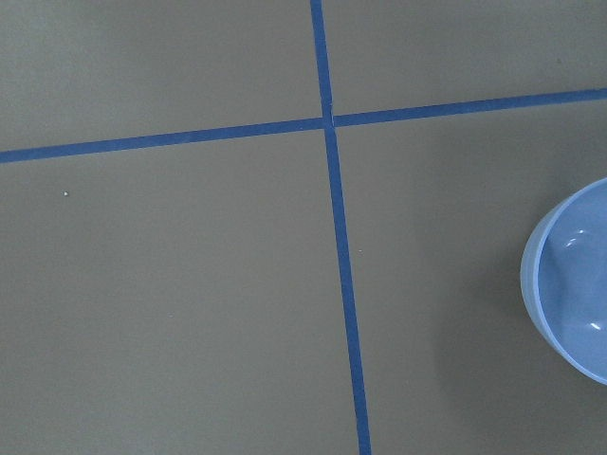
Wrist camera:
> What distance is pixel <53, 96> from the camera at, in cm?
39 centimetres
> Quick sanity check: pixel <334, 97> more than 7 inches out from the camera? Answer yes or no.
yes
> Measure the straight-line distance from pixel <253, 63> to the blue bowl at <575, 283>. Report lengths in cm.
34 centimetres
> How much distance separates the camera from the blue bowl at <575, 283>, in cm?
37 centimetres
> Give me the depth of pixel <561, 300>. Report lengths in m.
0.37 metres
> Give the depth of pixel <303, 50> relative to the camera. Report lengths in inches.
15 inches
